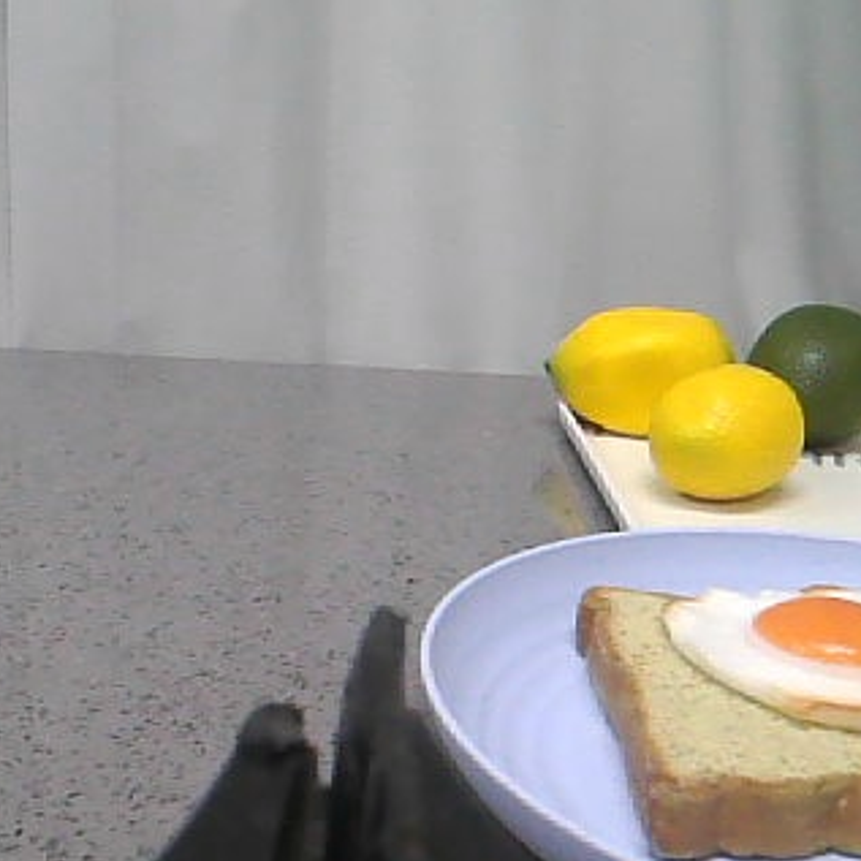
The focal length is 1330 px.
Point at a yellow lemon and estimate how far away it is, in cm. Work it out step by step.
Position in the image: (731, 425)
Edges: (650, 431), (802, 431)
Span in pixels = 802 - 650 = 152 px
Real span: about 6.1 cm
Depth = focal length * real span / span in pixels = 1330 * 6.1 / 152 = 53.4 cm
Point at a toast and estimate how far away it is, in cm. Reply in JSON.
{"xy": [737, 778], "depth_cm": 29.6}
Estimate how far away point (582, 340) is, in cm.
65.2
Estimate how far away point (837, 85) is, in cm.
73.2
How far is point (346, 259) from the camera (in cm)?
77.8
